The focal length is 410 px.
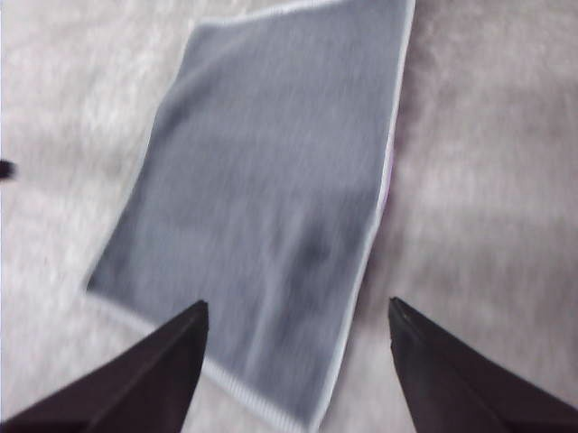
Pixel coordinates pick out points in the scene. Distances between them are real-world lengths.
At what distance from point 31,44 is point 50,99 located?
0.166 metres

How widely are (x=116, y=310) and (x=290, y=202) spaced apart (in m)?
0.169

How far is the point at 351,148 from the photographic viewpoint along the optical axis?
237mm

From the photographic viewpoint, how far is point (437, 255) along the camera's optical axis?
0.638ft

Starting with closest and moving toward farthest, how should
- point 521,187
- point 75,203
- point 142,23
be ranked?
point 521,187, point 75,203, point 142,23

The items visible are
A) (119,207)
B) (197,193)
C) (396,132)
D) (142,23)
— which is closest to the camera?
(396,132)

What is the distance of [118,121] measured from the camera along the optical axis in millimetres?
393

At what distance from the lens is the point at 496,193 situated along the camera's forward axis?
18.8cm

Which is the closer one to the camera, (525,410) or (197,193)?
(525,410)

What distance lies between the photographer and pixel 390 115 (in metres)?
0.230

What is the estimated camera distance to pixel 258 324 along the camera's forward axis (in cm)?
23.8

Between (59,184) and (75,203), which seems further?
(59,184)

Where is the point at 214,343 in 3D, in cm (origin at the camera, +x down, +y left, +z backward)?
(7.9, 5.1, -25.2)

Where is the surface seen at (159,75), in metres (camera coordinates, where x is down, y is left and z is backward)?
(-0.129, 0.126, -0.377)

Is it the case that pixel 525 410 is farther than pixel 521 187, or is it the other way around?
pixel 521 187

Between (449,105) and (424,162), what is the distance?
1.30 inches

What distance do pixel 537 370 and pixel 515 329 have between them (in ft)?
0.055

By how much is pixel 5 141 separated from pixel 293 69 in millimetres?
461

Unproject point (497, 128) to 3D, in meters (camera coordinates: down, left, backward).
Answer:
(-0.042, -0.096, -0.196)

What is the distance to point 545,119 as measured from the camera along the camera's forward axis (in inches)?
7.31

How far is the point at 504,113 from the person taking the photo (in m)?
0.196

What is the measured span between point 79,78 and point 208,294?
1.139 ft

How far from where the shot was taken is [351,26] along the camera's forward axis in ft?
0.868
